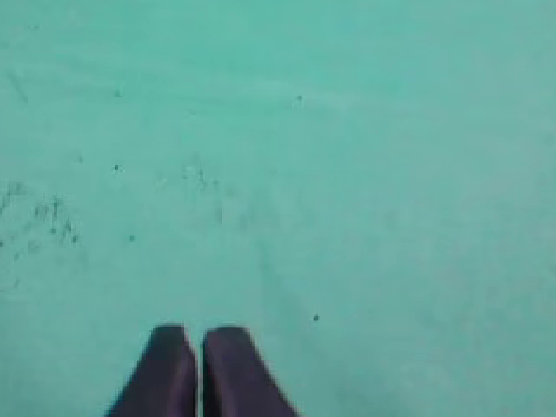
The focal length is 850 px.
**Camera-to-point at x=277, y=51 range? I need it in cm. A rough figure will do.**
42 cm

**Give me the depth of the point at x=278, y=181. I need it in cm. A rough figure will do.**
35 cm

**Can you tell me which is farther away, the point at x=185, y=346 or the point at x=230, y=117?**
the point at x=230, y=117

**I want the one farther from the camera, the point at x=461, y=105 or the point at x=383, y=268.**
the point at x=461, y=105

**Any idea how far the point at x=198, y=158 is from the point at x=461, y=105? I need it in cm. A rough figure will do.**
12 cm

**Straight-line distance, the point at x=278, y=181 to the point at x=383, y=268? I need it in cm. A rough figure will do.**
6 cm

